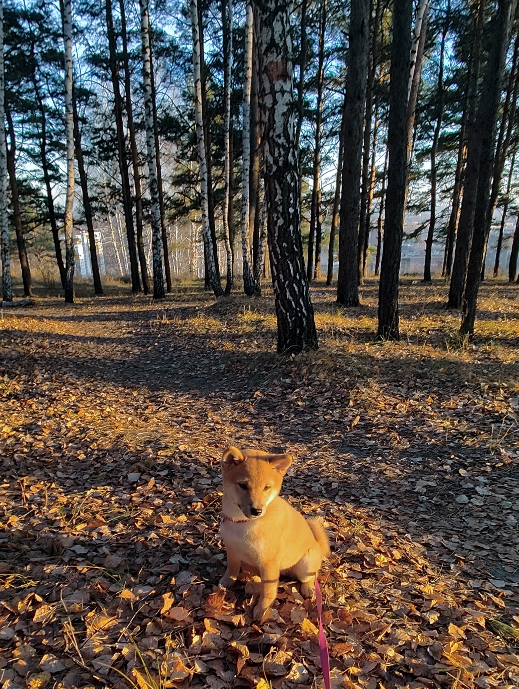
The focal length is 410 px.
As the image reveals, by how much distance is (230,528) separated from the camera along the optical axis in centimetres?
244

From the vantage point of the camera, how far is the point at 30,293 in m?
22.4

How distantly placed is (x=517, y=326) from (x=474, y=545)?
9003 mm

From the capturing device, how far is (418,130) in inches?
920

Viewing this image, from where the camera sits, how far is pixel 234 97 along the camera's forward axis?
2108 cm

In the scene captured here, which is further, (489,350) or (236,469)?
(489,350)

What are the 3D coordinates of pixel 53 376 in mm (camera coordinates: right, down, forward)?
(-3934, 632, 7915)

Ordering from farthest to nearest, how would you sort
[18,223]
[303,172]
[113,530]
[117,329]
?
[303,172] > [18,223] > [117,329] > [113,530]

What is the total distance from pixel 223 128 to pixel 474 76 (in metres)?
13.3

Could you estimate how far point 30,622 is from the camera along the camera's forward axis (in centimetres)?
258

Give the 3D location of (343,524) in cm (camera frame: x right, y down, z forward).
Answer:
(82, 176, 390)

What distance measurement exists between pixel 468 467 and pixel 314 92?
2279 centimetres

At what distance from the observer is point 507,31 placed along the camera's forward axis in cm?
792

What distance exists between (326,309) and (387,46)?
12.3m

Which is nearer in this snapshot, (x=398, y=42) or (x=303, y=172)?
(x=398, y=42)

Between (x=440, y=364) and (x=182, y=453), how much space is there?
17.4ft

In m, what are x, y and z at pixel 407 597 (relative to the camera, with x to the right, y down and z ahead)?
(1.11, 1.90, 2.96)

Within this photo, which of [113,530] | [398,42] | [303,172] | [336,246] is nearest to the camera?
[113,530]

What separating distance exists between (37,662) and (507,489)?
4638 millimetres

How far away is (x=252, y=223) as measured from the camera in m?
22.9

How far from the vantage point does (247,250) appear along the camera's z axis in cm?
1621

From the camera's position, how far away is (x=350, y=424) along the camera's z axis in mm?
6183

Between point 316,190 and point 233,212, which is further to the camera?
point 233,212
